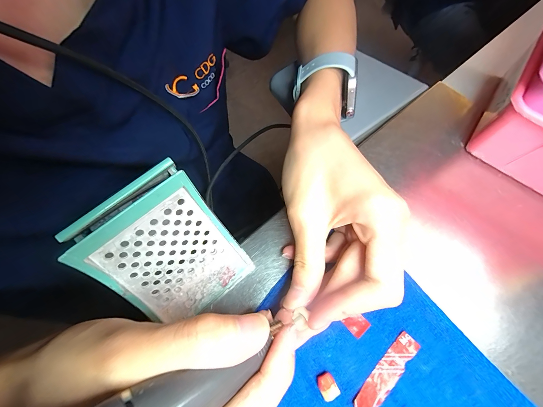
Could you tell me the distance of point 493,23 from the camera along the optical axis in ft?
2.547

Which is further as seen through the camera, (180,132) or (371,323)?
(180,132)

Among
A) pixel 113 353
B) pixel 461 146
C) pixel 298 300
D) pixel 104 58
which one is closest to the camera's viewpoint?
pixel 113 353

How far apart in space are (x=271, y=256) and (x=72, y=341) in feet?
0.412

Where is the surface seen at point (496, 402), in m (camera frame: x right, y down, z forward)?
(0.144, 0.128, 0.161)

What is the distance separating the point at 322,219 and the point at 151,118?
0.194m

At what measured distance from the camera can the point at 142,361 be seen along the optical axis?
0.322 ft

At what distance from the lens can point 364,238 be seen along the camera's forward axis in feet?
0.460

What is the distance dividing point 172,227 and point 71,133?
0.108 metres

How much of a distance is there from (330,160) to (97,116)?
0.182 m

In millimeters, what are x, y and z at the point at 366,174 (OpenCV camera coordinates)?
(57, -17, 149)

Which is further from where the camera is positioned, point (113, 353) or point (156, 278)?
point (156, 278)

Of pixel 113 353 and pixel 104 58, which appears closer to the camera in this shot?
pixel 113 353

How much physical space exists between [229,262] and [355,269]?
89 millimetres

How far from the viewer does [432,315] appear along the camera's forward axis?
7.11 inches

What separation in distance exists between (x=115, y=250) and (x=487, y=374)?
0.818 ft

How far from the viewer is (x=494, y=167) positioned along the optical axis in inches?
9.16

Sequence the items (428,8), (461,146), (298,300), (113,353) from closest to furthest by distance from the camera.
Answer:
(113,353), (298,300), (461,146), (428,8)

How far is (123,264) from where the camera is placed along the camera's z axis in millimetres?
150

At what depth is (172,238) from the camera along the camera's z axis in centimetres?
16.2

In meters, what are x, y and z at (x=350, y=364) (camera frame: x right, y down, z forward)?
(0.053, 0.108, 0.169)

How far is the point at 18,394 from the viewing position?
11.1 centimetres

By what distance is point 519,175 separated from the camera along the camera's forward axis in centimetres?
22.2
